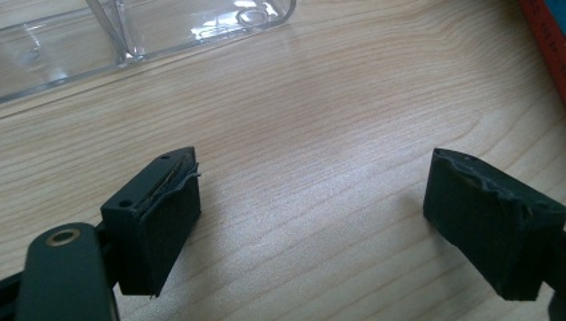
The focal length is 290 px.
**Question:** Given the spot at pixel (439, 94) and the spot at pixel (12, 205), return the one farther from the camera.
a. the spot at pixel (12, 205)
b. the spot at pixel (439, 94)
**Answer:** b. the spot at pixel (439, 94)

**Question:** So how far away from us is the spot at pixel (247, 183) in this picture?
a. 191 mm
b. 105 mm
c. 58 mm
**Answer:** b. 105 mm

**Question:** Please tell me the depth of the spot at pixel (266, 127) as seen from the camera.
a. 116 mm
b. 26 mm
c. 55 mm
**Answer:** a. 116 mm

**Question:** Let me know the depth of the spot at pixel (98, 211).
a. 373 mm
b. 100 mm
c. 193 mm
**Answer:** b. 100 mm

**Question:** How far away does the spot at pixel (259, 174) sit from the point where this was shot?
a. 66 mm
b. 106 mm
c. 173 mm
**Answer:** b. 106 mm

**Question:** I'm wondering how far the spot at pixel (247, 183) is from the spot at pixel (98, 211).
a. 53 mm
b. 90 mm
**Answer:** a. 53 mm

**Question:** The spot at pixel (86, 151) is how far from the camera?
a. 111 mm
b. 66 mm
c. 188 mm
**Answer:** a. 111 mm

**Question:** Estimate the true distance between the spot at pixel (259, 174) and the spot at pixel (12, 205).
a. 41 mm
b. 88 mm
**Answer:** b. 88 mm

